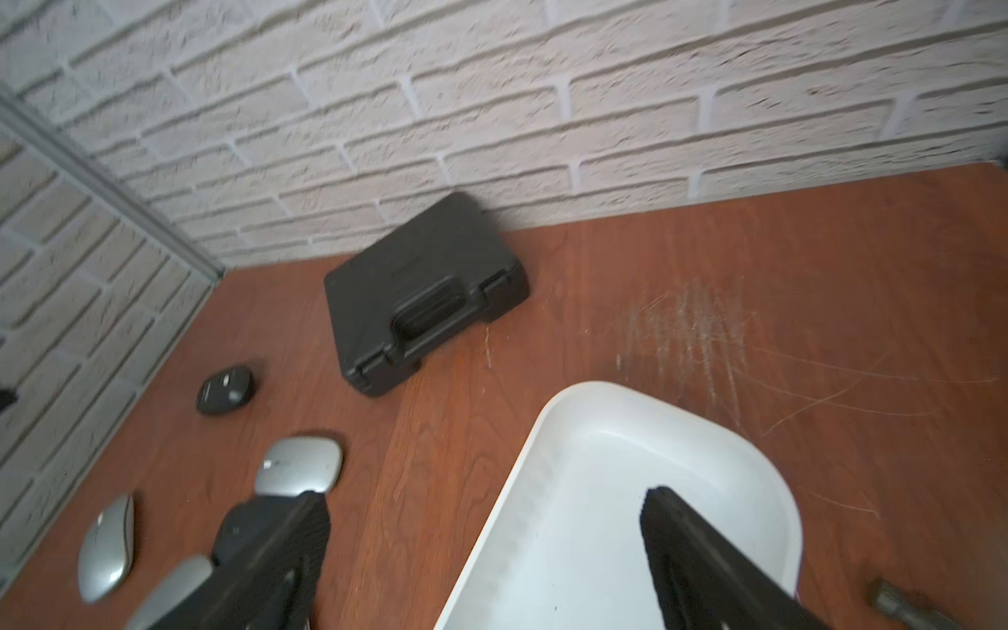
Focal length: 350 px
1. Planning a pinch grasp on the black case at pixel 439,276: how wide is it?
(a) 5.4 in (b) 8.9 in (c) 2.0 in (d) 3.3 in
b
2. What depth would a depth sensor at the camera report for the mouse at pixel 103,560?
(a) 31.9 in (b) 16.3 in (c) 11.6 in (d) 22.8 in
b
